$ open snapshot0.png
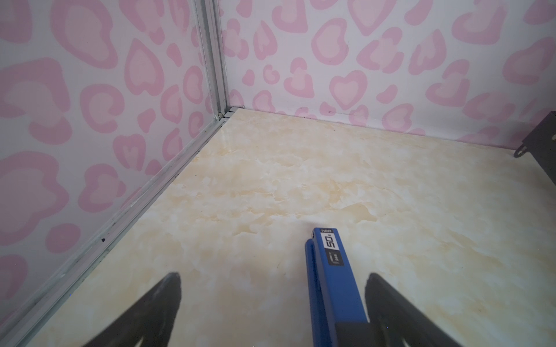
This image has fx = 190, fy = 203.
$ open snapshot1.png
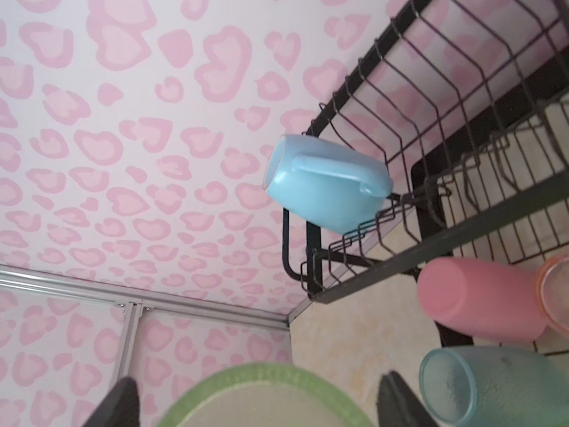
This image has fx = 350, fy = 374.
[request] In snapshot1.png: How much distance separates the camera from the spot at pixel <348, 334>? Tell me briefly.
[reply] Maybe 69.5 cm.
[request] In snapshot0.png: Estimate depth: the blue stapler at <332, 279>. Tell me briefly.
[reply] About 14.9 cm.
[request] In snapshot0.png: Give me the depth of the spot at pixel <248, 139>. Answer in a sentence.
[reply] I'd say 36.8 cm.
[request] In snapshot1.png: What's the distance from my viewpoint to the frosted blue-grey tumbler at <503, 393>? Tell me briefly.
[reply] Roughly 30.9 cm.
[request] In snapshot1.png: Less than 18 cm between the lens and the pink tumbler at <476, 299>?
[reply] No.
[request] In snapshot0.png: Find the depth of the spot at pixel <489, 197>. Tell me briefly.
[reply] About 27.1 cm.
